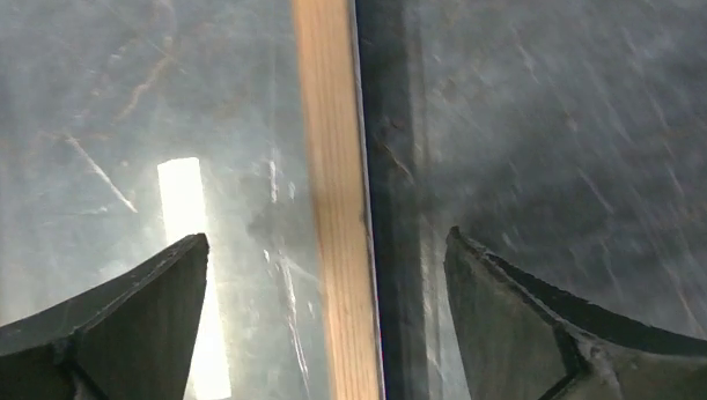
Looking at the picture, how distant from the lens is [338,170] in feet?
0.549

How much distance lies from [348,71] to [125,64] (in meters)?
0.124

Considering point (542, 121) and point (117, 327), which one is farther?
point (542, 121)

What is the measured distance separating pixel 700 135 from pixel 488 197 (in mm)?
52

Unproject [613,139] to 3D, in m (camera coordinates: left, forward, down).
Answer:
(-0.065, 0.127, -0.015)

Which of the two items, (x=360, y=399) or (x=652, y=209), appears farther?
(x=360, y=399)

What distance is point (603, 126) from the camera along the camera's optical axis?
127 millimetres

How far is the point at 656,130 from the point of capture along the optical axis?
0.121 meters

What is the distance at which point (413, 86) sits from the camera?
15.1 cm

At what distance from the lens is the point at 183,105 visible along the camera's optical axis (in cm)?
20.8

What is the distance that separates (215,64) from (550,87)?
0.124 meters

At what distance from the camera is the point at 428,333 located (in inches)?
6.57

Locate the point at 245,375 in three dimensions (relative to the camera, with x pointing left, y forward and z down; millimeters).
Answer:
(48, 222, 78)

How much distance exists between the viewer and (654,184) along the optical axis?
124 mm

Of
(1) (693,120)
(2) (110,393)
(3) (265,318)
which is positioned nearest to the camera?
(2) (110,393)

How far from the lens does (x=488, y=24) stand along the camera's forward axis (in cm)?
13.6

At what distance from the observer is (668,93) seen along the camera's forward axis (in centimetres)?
11.9

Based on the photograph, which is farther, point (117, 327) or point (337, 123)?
point (337, 123)

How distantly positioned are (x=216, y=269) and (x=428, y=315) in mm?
99

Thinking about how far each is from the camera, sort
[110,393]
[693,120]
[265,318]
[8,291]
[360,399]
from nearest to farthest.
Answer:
[110,393], [693,120], [360,399], [265,318], [8,291]

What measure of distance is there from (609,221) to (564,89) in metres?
0.036

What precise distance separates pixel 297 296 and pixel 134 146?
0.109 meters

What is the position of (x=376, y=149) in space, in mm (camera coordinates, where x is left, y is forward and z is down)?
(-7, 163, -16)
